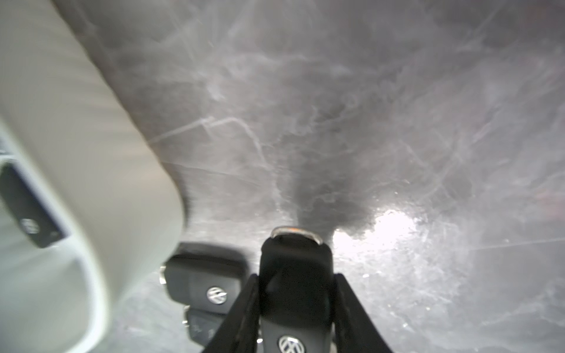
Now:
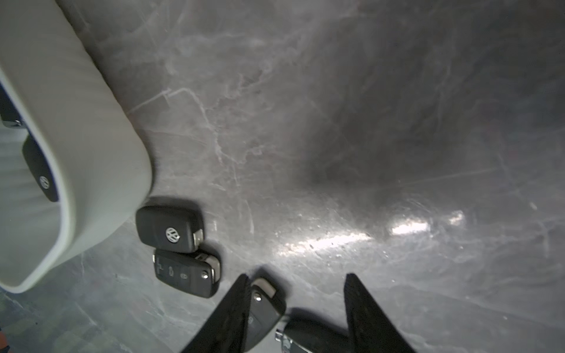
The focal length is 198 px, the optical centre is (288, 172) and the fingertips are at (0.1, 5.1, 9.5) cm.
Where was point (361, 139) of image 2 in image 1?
[465, 193]
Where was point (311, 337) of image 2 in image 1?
out of view
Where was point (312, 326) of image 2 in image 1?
out of view
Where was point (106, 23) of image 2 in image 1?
[121, 27]
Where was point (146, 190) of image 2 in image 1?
[178, 239]
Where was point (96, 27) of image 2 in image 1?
[106, 31]
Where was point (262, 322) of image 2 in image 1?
out of view
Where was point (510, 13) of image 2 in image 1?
out of view
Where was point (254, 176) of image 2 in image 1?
[322, 226]
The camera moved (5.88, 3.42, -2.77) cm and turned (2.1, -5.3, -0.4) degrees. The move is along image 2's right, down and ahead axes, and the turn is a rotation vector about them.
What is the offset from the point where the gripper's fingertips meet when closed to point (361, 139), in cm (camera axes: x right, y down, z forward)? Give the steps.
In image 1: (465, 193)
Lens distortion: small
Without the rotation = (465, 193) rotated by (-2.1, 5.3, 0.4) degrees = (502, 204)
Disparity in x = 502 − 361 = 141 px
Pixels from centre = 502 − 288 = 214 px
Depth = (focal length × move right − pixels from centre × move ahead) ÷ disparity = (198 × 5.88 − 214 × (-2.77)) ÷ 141 = (1164.24 − (-592.78)) ÷ 141 = 1757.02 ÷ 141 = 12.5 cm
Right of the camera ≈ 4.5 cm
Down from the camera ≈ -1.9 cm
From the fingertips = (right, down, depth) − fingertips = (4.5, -1.9, 12.5) − (0.1, 5.1, 9.5) = (4.4, -7.0, 3.0) cm
Is that point where the fingertips would close? no
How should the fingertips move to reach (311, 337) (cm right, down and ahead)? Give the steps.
In image 1: out of view, so can't triangulate
Depth ≈ 14.5 cm
Right of the camera ≈ 1.7 cm
Down from the camera ≈ 11.3 cm
From the fingertips = (right, down, depth) − fingertips = (1.7, 11.3, 14.5) − (0.1, 5.1, 9.5) = (1.6, 6.2, 5.0) cm
Is that point where the fingertips would close? no
